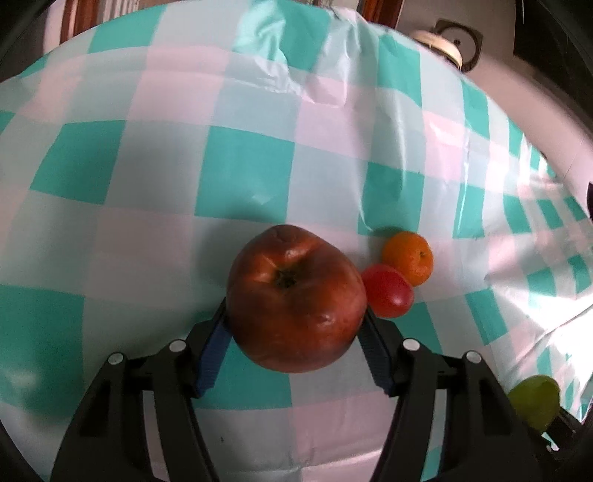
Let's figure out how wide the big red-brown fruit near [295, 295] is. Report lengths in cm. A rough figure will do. About 5 cm
